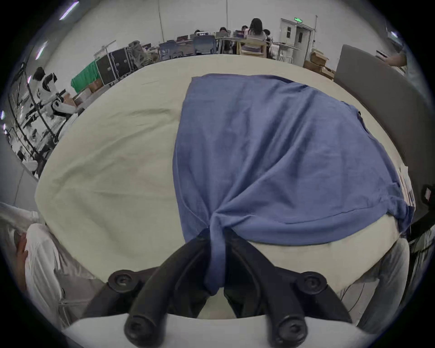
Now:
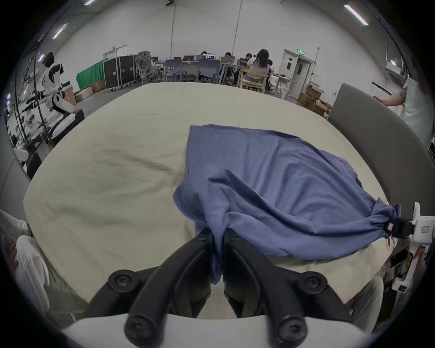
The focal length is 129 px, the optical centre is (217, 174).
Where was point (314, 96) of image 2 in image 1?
[318, 63]
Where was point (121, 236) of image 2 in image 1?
[118, 174]
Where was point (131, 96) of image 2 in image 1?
[129, 78]
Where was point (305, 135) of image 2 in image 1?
[309, 86]
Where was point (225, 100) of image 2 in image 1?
[224, 62]
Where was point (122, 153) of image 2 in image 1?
[124, 113]
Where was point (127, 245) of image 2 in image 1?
[123, 181]
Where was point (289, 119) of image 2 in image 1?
[292, 74]
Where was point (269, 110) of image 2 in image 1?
[270, 67]
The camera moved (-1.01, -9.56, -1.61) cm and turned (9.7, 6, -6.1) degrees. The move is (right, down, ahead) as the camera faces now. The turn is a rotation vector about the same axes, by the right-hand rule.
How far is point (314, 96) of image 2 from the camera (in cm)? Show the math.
In image 1: (318, 63)
Lens distortion: too large to triangulate
Depth by eye ≈ 388.2 cm
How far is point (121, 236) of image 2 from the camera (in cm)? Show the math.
In image 1: (118, 174)
Lens distortion: too large to triangulate
Depth by eye ≈ 16.1 cm
